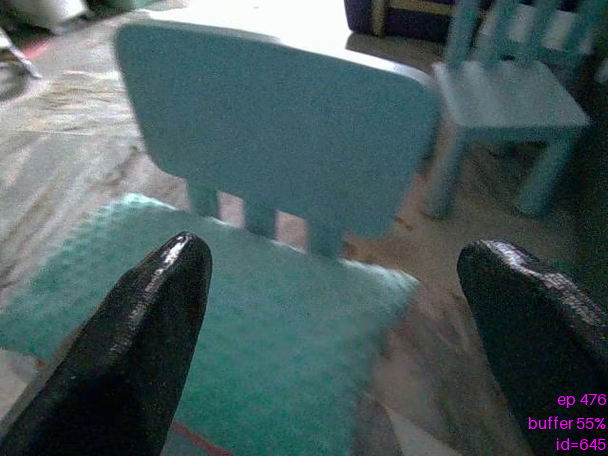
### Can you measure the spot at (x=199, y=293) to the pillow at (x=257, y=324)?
My estimate is 30.4 centimeters.

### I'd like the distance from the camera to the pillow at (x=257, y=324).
Maybe 38.4 centimeters.

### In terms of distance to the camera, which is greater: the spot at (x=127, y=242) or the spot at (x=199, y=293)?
the spot at (x=127, y=242)

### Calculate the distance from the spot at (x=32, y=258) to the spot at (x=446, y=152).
It comes to 114.7 centimeters.

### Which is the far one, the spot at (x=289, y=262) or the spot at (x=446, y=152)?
Looks like the spot at (x=446, y=152).

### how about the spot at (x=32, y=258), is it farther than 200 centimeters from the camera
No.

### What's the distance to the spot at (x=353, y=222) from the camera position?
Its depth is about 43.7 centimeters.

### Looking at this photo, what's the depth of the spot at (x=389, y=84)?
About 33.3 centimeters.

